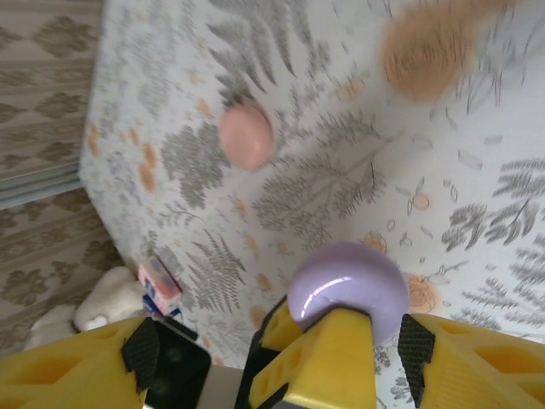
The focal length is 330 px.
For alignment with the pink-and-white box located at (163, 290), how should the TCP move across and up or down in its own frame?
left 15.7 centimeters / down 23.9 centimeters
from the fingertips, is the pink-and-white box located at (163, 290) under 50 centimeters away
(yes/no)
yes
